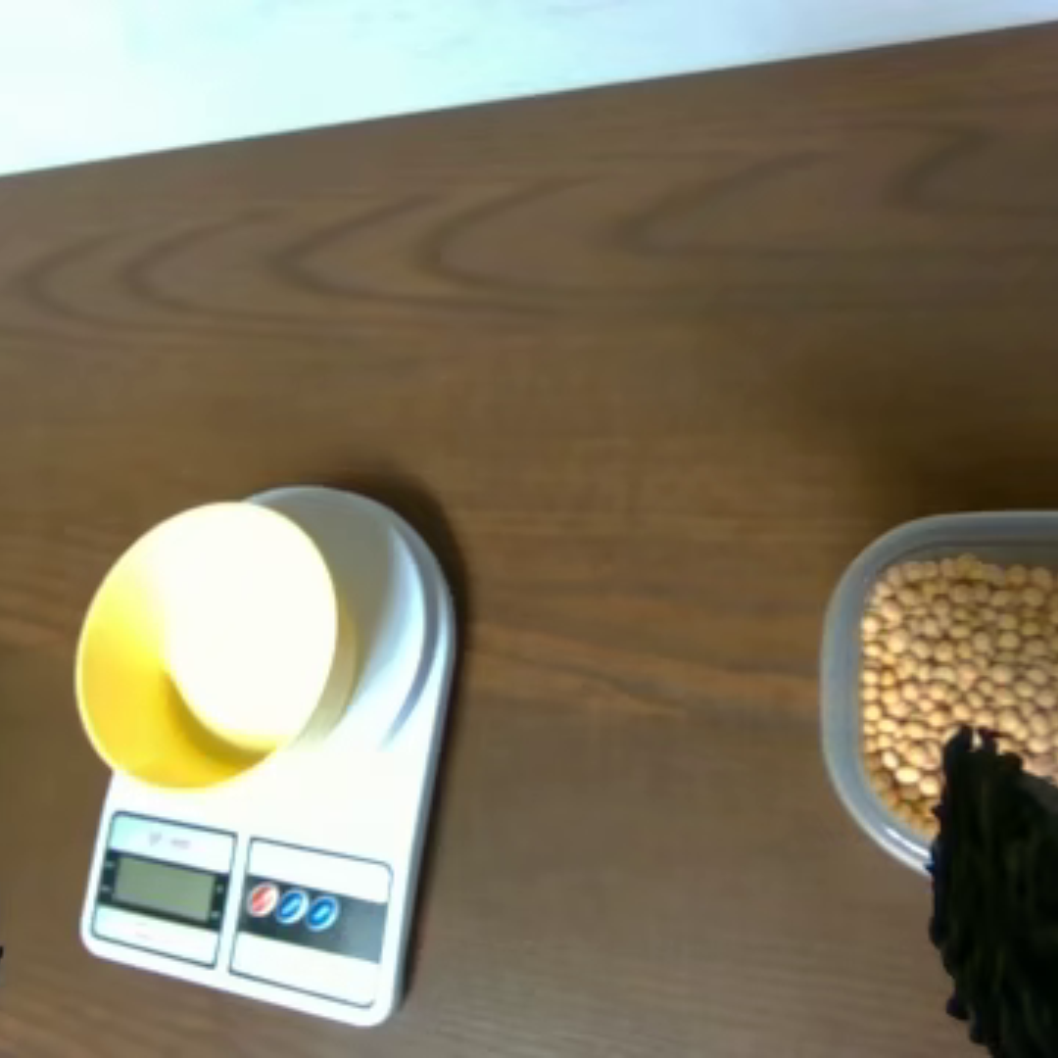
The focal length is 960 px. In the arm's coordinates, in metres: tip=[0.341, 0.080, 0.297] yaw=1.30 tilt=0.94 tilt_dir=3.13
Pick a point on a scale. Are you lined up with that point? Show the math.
Scale: at (254, 871)
Where the gripper would land if lowered vertically: (704, 971)
Gap right in the image ~ -0.179 m
Gap up in the image ~ 0.040 m
Image right, in the arm's axes = (cos(yaw), sin(yaw)) = (cos(1.30), sin(1.30)) = (0.267, 0.964)
Image up, in the arm's axes = (-sin(yaw), cos(yaw)) = (-0.964, 0.267)
Move = gap right * image right + gap up * image up = -0.179 * (0.267, 0.964) + 0.040 * (-0.964, 0.267) = (-0.086, -0.162) m
New position = tip + move = (0.341, 0.080) + (-0.086, -0.162) = (0.255, -0.082) m
Length of the move = sqrt((-0.086)**2 + (-0.162)**2) = 0.183 m
Lined up (within 0.02 m)? 0.183 >= 0.02, so no
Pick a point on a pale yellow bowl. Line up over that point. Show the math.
Pale yellow bowl: at (216, 650)
Where the gripper would land if lowered vertically: (704, 971)
Gap right in the image ~ -0.193 m
Gap up in the image ~ 0.130 m
Image right, in the arm's axes = (cos(yaw), sin(yaw)) = (cos(1.30), sin(1.30)) = (0.267, 0.964)
Image up, in the arm's axes = (-sin(yaw), cos(yaw)) = (-0.964, 0.267)
Move = gap right * image right + gap up * image up = -0.193 * (0.267, 0.964) + 0.130 * (-0.964, 0.267) = (-0.177, -0.151) m
New position = tip + move = (0.341, 0.080) + (-0.177, -0.151) = (0.164, -0.071) m
Length of the move = sqrt((-0.177)**2 + (-0.151)**2) = 0.233 m
Already lined up (within 0.02 m)? 0.233 >= 0.02, so no
